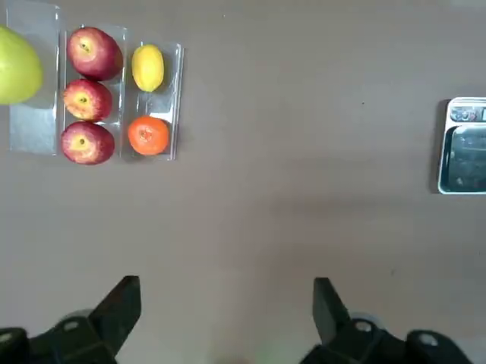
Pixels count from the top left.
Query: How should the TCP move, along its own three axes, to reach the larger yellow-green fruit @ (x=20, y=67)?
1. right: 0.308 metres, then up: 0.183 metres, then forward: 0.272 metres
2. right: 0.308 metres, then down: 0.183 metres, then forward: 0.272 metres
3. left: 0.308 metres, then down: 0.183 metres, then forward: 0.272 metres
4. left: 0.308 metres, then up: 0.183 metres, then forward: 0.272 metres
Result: 4.
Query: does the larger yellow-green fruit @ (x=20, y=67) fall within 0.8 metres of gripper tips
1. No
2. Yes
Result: 2.
